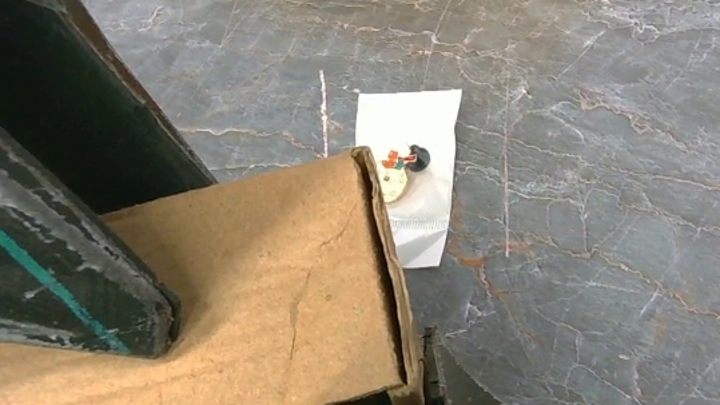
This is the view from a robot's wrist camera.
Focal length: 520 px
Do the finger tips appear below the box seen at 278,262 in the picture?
Yes.

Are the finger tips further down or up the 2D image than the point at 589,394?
Up.

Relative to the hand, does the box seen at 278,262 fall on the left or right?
Left.

